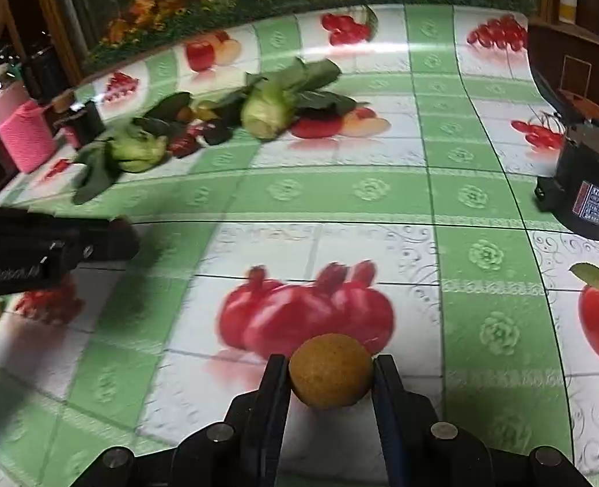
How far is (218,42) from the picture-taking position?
1.422 ft

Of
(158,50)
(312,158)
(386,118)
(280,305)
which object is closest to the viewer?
(280,305)

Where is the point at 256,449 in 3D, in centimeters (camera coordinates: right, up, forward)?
(-1.0, -4.4, 6.6)

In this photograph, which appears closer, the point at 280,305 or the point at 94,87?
the point at 280,305

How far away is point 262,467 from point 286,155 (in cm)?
24.5

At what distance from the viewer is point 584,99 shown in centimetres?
83.2

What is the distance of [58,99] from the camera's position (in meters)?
0.37

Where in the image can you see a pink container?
(26, 136)

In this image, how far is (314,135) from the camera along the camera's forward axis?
296mm

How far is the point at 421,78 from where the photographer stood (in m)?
0.36

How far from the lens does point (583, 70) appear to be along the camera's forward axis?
0.80m

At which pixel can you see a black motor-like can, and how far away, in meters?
(593, 185), 0.146 meters

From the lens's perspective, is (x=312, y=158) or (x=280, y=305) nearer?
(x=280, y=305)

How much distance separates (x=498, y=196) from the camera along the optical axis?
204 millimetres

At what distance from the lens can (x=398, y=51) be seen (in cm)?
38.0

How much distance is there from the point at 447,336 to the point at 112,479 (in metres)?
0.14

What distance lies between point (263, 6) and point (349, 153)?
106.9 cm

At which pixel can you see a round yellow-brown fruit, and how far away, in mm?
[331, 377], 100 mm

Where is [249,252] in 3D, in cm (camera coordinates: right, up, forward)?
(-3.0, -0.5, 20.7)

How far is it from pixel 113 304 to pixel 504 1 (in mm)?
1314
